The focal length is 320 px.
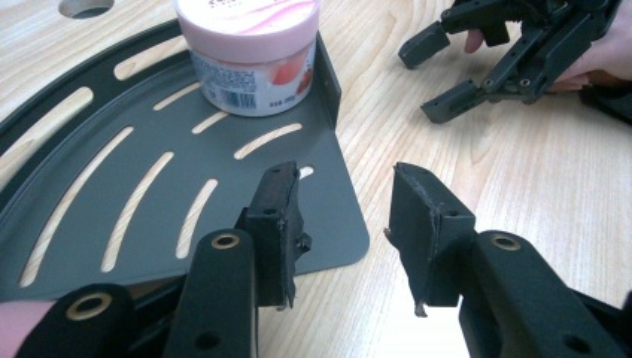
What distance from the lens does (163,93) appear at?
0.255 metres

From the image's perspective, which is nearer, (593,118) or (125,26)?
(593,118)

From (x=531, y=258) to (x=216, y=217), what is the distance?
6.80 inches

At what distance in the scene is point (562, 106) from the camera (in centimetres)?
27.8

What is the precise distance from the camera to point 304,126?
245 mm

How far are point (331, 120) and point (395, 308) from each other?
0.450 feet

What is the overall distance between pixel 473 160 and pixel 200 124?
0.671 feet

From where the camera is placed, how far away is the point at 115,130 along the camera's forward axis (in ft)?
0.763

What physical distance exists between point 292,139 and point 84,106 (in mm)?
160

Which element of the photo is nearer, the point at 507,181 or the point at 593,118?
the point at 507,181

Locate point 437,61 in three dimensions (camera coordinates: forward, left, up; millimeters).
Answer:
(299, -112, 109)

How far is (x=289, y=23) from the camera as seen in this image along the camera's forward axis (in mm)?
197

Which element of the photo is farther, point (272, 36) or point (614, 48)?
point (614, 48)

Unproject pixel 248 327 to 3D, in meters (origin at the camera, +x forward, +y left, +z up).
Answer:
(0.051, 0.011, -0.023)

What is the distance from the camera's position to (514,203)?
0.726 ft

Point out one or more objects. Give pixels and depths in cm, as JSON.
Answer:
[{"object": "slotted dark tray", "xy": [149, 185], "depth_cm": 21.1}, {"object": "table", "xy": [522, 185], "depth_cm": 23.0}, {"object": "pink tub", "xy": [249, 51], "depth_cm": 19.6}]

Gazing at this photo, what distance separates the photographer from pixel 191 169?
0.219m

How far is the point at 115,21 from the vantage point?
1.000ft
